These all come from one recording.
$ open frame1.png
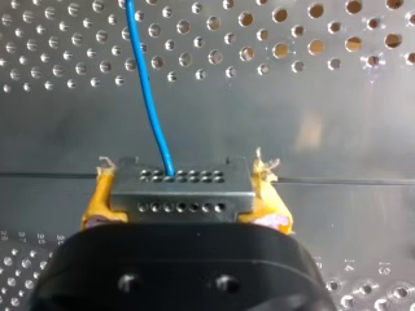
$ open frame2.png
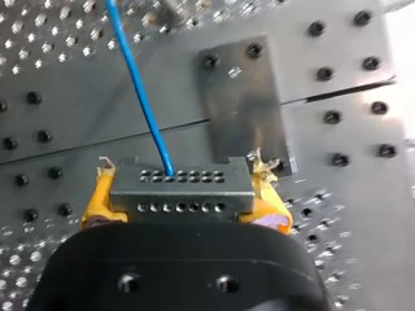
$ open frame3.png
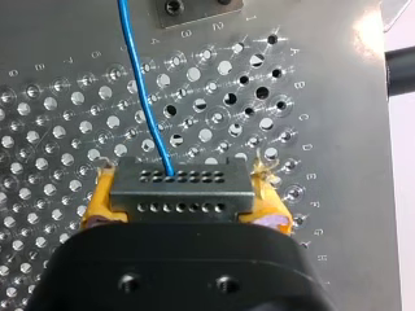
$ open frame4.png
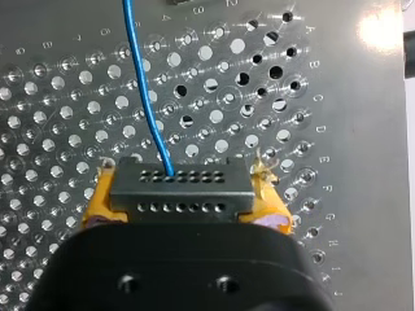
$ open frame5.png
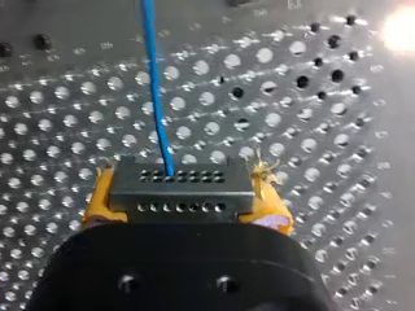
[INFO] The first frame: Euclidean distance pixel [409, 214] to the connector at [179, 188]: 18 centimeters.
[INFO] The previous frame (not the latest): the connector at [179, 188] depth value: 11 centimeters.
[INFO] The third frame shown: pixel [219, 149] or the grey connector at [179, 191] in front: The grey connector at [179, 191].
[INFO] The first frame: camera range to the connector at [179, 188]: 11 centimeters.
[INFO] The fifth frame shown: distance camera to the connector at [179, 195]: 11 centimeters.
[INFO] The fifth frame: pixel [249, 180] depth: 12 centimeters.
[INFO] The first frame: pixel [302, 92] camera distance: 24 centimeters.
